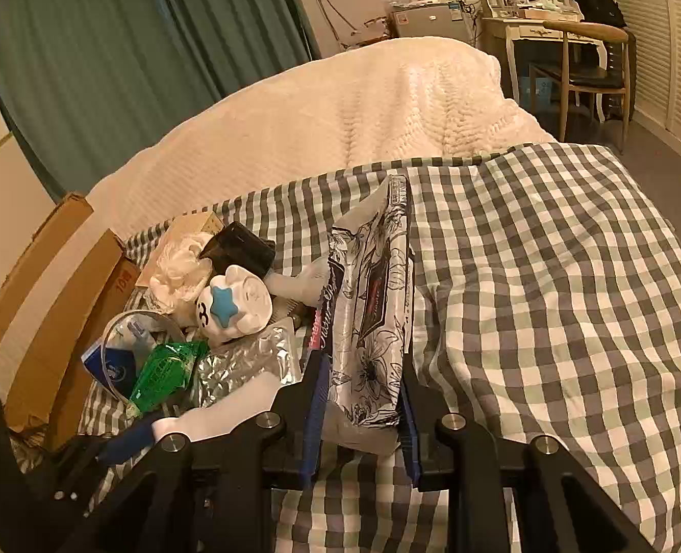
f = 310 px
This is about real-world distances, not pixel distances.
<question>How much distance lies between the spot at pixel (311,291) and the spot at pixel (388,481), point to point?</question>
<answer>14.4cm</answer>
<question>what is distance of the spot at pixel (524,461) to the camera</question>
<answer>5.9cm</answer>
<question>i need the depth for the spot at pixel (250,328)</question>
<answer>21.3cm</answer>
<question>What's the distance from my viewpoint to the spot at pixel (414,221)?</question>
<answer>24.0cm</answer>
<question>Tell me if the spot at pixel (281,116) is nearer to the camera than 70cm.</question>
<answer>yes</answer>
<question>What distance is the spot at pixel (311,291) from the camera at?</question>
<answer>23.4cm</answer>
